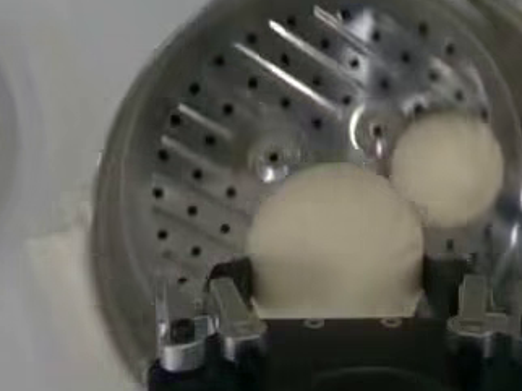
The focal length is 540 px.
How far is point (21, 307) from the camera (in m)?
0.473
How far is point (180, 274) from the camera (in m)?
0.356
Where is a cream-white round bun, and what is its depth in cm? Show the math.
Pixel: (446, 159)
Edges: (413, 123), (486, 209)
Span in the image = sqrt((486 - 413)^2 + (209 - 123)^2) = 113 px
Real span ≈ 7.2 cm
Distance from the camera = focal length * real span / span in the image = 540 * 7.2 / 113 = 34.4 cm
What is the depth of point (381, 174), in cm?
36.8
